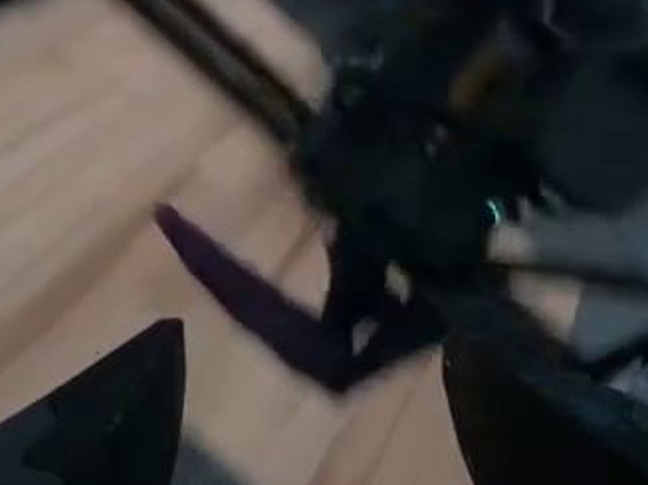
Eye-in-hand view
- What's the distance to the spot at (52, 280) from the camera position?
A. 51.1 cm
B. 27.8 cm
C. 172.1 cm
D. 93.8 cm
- A.
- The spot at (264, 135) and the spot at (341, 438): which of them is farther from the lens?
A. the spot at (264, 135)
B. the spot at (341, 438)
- A.
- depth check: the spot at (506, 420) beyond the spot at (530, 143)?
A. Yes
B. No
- B.
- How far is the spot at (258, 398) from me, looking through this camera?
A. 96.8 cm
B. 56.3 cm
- B.
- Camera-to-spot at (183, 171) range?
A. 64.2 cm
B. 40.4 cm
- A.
